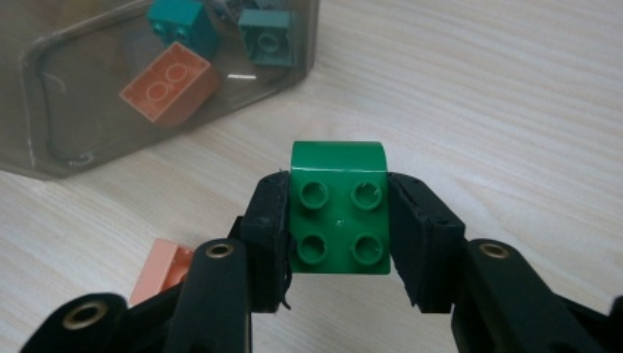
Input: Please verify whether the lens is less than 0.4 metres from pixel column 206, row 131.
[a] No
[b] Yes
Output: [b] Yes
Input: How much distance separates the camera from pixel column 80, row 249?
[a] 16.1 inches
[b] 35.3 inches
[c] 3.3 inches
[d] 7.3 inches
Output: [d] 7.3 inches
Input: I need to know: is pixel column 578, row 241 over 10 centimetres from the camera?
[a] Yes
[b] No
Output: [a] Yes
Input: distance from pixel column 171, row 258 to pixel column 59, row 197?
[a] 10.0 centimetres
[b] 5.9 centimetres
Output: [a] 10.0 centimetres
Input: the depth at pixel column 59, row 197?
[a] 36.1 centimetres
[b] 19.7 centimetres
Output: [b] 19.7 centimetres
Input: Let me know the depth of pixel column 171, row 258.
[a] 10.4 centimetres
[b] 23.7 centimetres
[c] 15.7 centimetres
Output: [c] 15.7 centimetres
